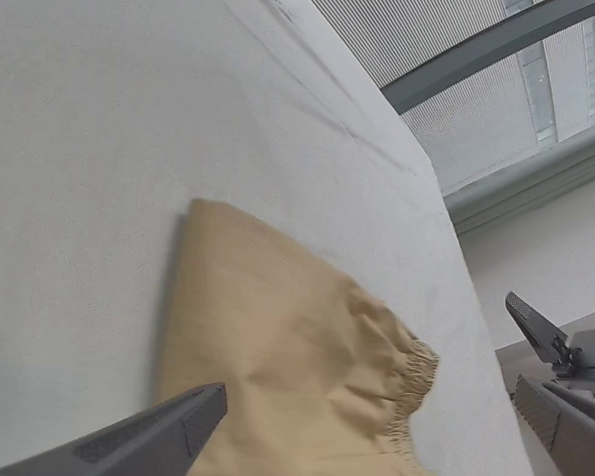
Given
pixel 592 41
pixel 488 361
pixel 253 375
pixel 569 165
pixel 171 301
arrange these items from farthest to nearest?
1. pixel 569 165
2. pixel 592 41
3. pixel 488 361
4. pixel 171 301
5. pixel 253 375

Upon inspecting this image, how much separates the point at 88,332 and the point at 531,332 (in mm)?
294

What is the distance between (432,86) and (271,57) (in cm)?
100.9

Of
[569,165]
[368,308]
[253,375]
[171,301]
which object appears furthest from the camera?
[569,165]

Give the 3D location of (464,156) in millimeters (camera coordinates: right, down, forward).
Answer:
(865, -432, 1437)

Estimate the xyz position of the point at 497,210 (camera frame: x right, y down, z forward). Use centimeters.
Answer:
(116.6, -16.4, 157.6)

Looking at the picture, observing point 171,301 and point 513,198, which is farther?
point 513,198

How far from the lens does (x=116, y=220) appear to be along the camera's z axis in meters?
0.168

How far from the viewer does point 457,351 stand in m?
0.511

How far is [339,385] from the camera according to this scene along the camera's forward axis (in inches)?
8.43

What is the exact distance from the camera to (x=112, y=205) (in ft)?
0.555

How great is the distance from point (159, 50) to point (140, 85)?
2.05 inches

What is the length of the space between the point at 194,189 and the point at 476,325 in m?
0.803

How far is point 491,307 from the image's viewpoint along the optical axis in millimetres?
1575

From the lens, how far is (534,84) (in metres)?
1.056

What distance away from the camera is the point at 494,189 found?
57.32 inches

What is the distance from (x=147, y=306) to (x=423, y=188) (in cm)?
89.6

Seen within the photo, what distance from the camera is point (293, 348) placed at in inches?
7.18

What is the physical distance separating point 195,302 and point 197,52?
245mm

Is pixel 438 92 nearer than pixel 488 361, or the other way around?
pixel 488 361

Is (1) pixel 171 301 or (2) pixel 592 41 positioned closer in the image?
(1) pixel 171 301

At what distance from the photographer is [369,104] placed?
0.780 m

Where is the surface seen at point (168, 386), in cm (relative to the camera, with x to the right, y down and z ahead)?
(-6.1, 6.7, 13.4)
